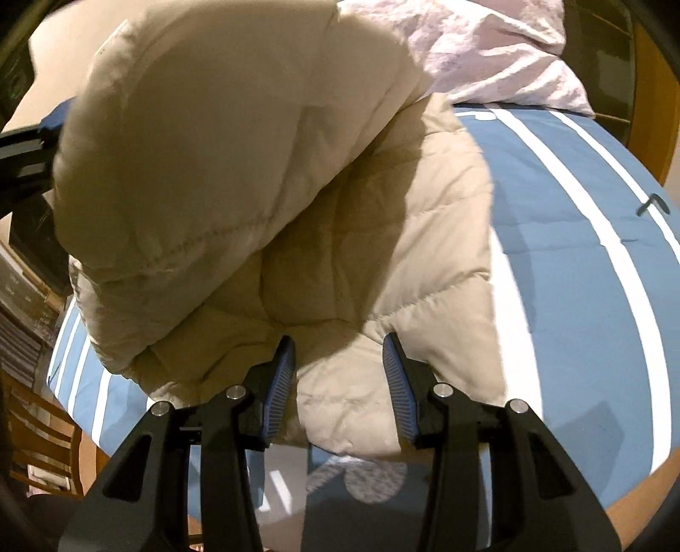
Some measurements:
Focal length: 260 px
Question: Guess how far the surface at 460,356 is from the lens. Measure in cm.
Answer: 9.1 cm

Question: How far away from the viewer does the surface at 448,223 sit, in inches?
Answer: 4.3 in

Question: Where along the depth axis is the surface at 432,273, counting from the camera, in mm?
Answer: 108 mm

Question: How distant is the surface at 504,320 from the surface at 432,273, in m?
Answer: 0.075 m

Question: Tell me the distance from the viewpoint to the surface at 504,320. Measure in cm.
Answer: 13.8 cm

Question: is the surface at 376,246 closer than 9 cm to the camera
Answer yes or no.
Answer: no

